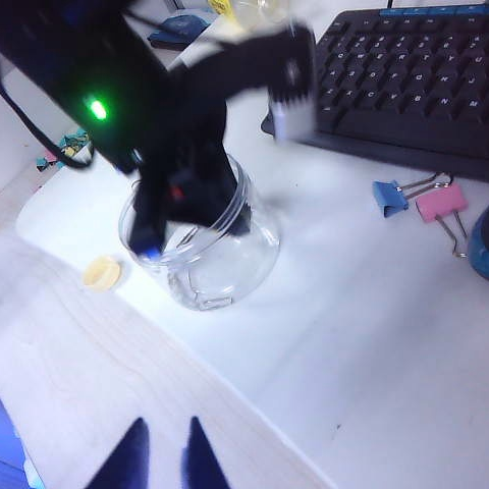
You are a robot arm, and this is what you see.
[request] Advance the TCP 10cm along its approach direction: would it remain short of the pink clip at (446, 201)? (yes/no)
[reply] yes
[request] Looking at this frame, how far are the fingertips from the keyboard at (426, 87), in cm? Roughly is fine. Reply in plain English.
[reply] The gap between the jaw tips and the keyboard at (426, 87) is about 32cm.
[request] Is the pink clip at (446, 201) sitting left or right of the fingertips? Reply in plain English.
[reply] The pink clip at (446, 201) is positioned to the gripper's right.
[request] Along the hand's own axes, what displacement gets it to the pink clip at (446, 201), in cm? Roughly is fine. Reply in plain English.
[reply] In the end effector's frame, the offset from the fingertips to the pink clip at (446, 201) is 15cm right, 5cm down and 20cm forward.
